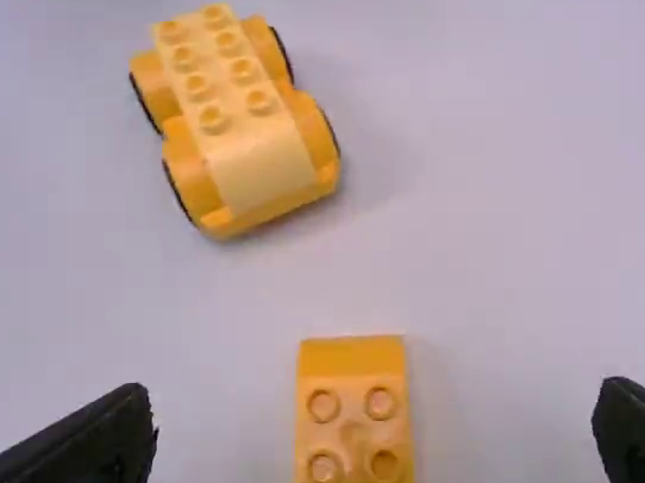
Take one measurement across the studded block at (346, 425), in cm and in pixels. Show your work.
Actual size ≈ 3.1 cm
Opposite edges: (295, 425), (411, 425)
Size in pixels = 411 - 295 = 116 px
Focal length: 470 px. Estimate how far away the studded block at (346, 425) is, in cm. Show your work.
Depth = focal length × actual size / size in pixels = 470 × 3.1 / 116 = 12.6 cm
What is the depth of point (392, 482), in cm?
11.6
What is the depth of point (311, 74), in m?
0.22
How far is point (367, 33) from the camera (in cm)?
23.0
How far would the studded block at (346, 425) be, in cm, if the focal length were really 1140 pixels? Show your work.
Depth = focal length × actual size / size in pixels = 1140 × 3.1 / 116 = 30.5 cm
